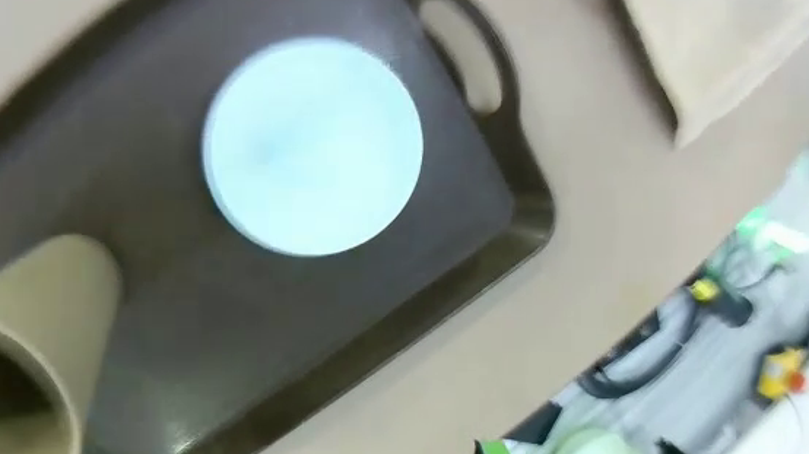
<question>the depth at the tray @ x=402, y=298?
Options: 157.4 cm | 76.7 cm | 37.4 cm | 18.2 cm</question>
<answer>37.4 cm</answer>
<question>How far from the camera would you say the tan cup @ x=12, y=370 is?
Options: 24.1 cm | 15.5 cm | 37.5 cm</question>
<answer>24.1 cm</answer>
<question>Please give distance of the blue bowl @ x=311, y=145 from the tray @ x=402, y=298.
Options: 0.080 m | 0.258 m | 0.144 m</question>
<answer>0.144 m</answer>
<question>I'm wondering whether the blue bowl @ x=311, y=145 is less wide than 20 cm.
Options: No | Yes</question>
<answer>Yes</answer>
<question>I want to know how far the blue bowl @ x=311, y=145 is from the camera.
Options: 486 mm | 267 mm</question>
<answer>267 mm</answer>
